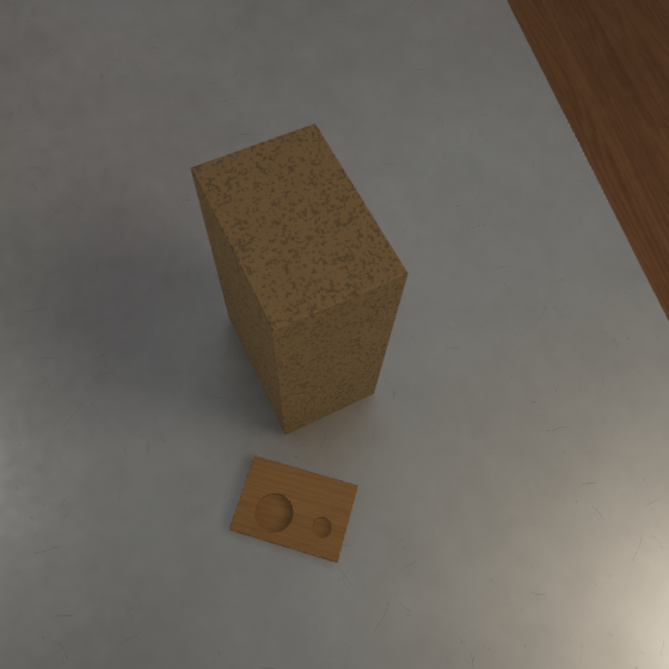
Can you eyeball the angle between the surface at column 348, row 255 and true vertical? about 90°
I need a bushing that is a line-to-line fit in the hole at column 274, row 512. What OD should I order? about 3.3 centimeters
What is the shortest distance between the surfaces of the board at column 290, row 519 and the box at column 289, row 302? about 2.7 centimeters
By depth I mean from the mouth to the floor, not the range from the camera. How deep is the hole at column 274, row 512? about 0.6 centimeters
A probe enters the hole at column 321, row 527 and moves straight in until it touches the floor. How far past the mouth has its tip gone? about 0.4 centimeters
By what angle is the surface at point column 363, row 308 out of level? about 90°
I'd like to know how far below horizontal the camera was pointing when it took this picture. about 65°
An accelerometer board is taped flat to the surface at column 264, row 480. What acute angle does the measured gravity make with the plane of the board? about 90°
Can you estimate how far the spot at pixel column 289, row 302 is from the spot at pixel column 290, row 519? about 24.5 centimeters
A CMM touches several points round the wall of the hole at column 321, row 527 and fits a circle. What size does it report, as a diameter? about 1.8 centimeters
